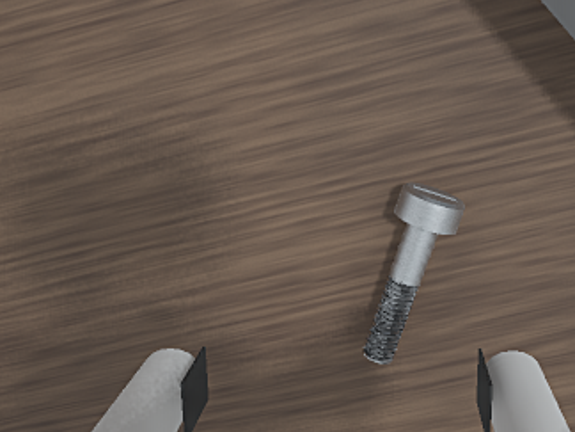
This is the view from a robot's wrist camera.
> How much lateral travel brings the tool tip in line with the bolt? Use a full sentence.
Relative to the jaws, the side-to-side position of the bolt is 18 millimetres to the right.
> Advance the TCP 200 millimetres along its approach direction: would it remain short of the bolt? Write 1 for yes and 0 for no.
0
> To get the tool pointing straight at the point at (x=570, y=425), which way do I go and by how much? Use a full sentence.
In the wrist camera view, aligning the jaws with the point at (x=570, y=425) takes a move of 82 millimetres to the right and 72 millimetres down.
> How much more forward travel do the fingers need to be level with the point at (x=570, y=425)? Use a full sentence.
In the gripper's forward direction, the gap from the tips to the point at (x=570, y=425) measures 105 millimetres.
